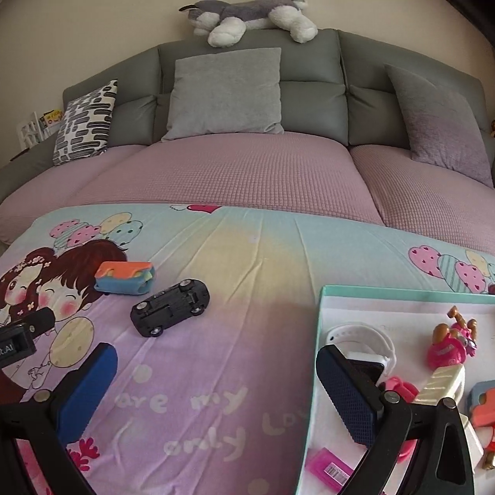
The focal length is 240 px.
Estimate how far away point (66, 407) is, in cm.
6.1
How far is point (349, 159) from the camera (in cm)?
52.6
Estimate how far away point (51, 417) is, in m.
0.056
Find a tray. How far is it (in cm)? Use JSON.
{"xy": [408, 315], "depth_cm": 17.3}
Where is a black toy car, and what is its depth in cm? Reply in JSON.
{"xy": [185, 299], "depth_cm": 21.4}
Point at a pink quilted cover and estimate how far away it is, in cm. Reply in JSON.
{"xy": [408, 192], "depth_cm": 34.0}
